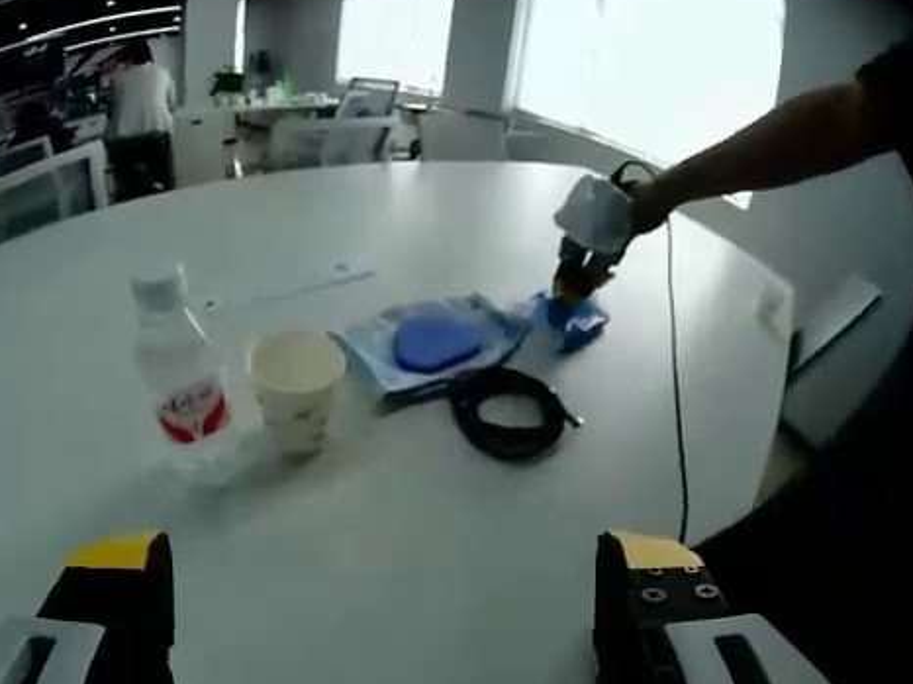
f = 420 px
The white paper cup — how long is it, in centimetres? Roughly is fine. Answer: I'd say 10 cm.
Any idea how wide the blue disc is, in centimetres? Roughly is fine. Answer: Probably around 9 cm.
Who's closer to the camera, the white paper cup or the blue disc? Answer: The white paper cup sits closer.
